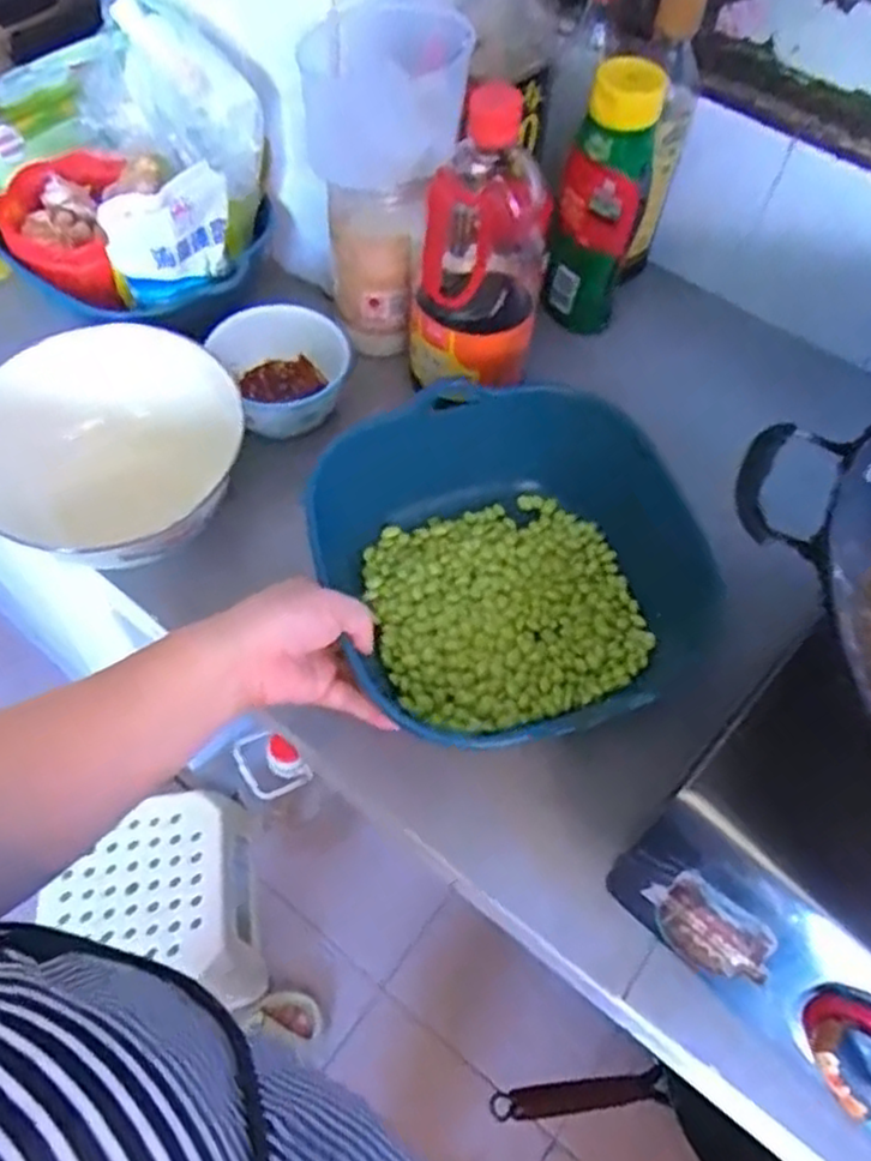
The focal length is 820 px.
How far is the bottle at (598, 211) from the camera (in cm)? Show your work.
Opposite edges: (646, 59), (565, 329)
Physical size ≈ 24.0 cm
Size in the image = sqrt((646 - 565)^2 + (329 - 59)^2) = 282 px
Distance from the camera = focal length * physical size / size in the image = 820 * 24.0 / 282 = 69.8 cm
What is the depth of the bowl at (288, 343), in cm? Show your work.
Opposite edges: (204, 347), (351, 348)
Physical size ≈ 12.5 cm
Size in the image = sqrt((351 - 204)^2 + (348 - 347)^2) = 147 px
Distance from the camera = focal length * physical size / size in the image = 820 * 12.5 / 147 = 69.7 cm
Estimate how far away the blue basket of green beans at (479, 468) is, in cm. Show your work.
Opposite edges: (314, 565), (717, 565)
Physical size ≈ 28.3 cm
Size in the image = 717 - 314 = 403 px
Distance from the camera = focal length * physical size / size in the image = 820 * 28.3 / 403 = 57.6 cm
